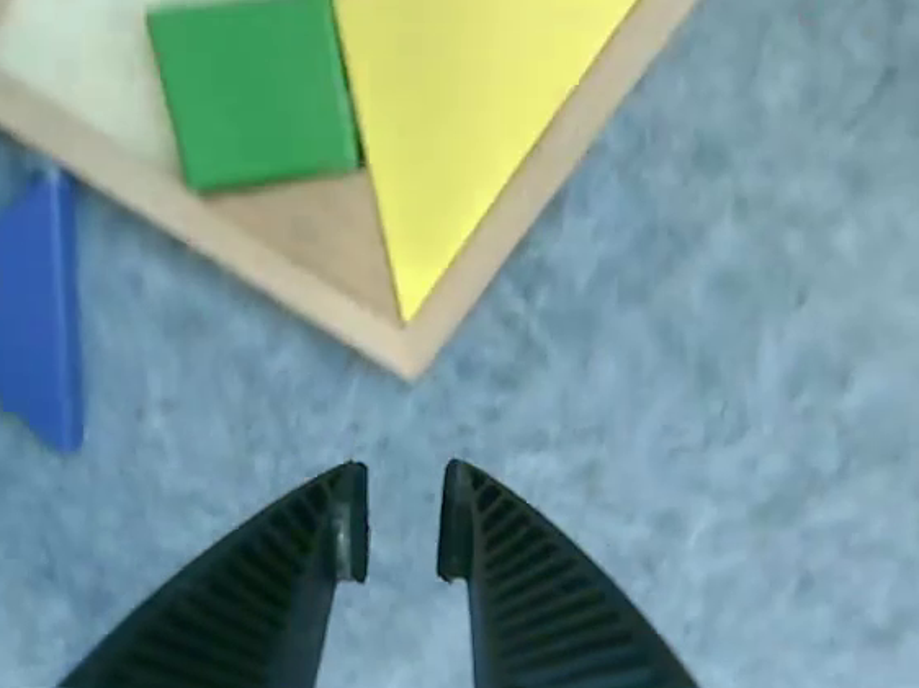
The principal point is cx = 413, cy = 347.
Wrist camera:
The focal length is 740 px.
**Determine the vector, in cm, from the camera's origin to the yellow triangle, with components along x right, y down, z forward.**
[1.0, -5.7, 14.3]

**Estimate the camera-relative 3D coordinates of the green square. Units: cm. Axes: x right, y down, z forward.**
[-3.1, -5.3, 14.4]

